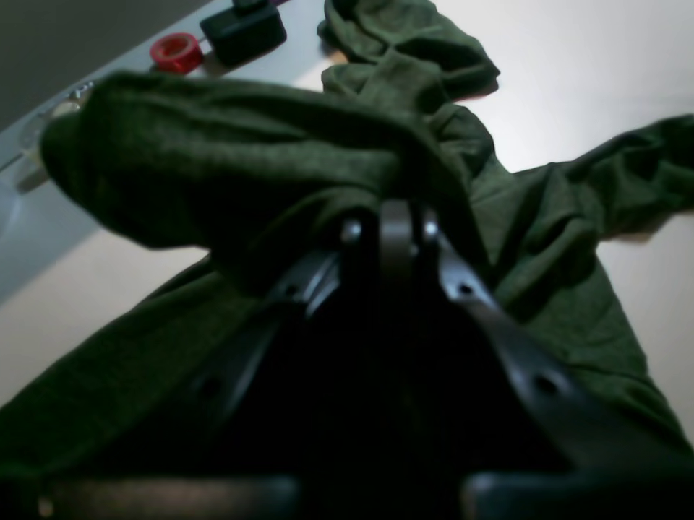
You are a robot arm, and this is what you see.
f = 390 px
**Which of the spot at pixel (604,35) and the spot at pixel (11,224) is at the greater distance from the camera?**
The spot at pixel (11,224) is deeper.

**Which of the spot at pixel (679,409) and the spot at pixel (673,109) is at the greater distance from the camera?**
The spot at pixel (673,109) is deeper.

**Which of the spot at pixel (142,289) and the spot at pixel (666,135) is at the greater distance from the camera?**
The spot at pixel (142,289) is deeper.

